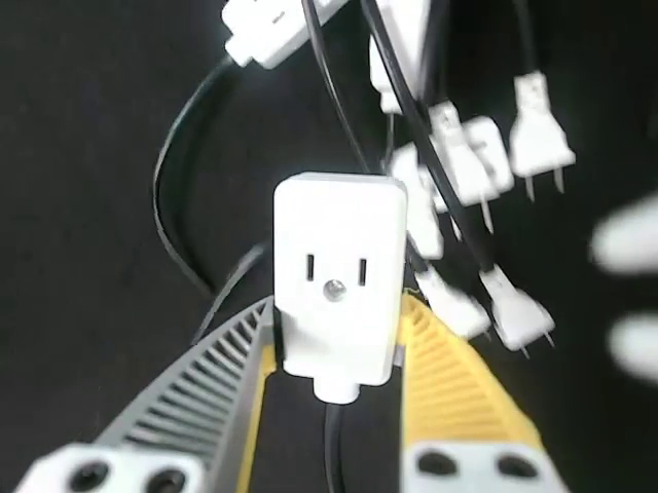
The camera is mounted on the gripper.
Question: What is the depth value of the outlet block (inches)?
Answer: about 4.6 inches

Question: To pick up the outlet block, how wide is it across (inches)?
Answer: about 1.3 inches

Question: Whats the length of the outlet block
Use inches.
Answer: about 2.5 inches

